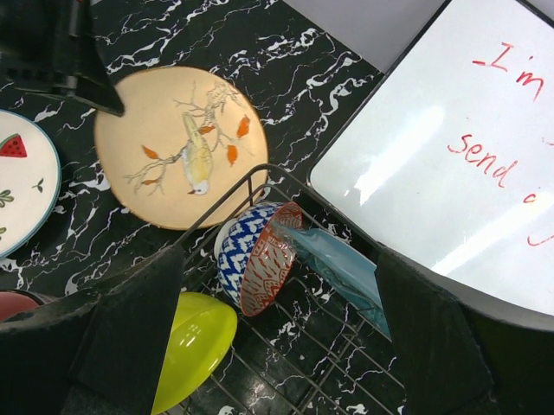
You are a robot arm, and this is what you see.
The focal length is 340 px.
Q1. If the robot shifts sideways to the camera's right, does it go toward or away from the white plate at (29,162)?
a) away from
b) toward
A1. a

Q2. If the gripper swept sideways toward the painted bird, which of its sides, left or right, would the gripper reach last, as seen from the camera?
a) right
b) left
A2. b

